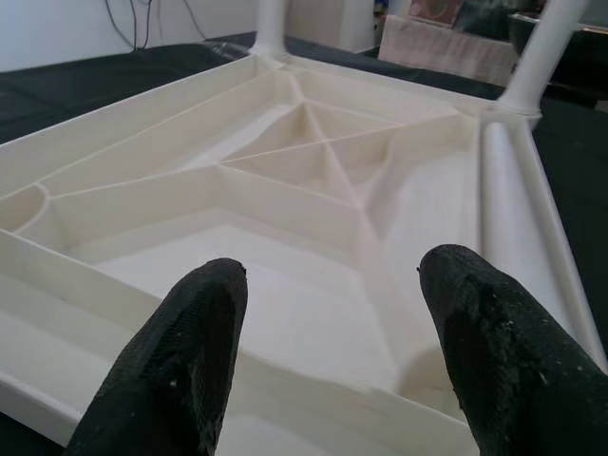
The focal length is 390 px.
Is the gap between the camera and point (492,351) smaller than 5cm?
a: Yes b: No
b
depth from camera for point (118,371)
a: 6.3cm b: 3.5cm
a
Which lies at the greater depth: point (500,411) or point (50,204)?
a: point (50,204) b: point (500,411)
a
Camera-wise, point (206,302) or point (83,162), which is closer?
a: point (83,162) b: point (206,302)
b
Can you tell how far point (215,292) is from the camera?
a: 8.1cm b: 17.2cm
a
